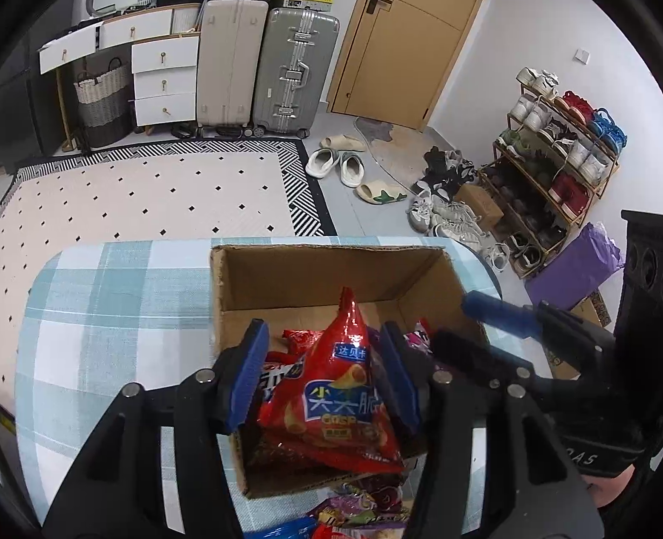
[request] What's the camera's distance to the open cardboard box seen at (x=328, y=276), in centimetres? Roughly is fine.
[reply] about 26 cm
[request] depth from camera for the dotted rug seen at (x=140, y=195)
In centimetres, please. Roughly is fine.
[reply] about 107 cm
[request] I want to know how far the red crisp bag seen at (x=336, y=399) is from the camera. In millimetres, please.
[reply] about 122 mm
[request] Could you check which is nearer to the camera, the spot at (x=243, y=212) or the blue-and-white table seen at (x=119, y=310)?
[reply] the blue-and-white table seen at (x=119, y=310)
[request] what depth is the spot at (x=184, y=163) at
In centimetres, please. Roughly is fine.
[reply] about 127 cm
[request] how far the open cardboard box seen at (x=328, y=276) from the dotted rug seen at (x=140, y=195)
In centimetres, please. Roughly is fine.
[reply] about 134 cm
